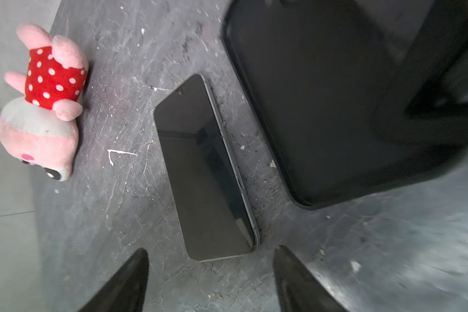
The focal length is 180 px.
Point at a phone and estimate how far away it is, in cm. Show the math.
Pixel: (213, 209)
Edges: (174, 90), (227, 257)
Size in the image = sqrt((227 - 174)^2 + (257 - 90)^2) = 175 px
Actual size ≈ 15.7 cm
Depth = focal length * actual size / size in the image = 180 * 15.7 / 175 = 16.1 cm
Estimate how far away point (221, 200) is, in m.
0.155
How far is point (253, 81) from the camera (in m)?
0.146
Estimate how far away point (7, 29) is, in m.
0.420
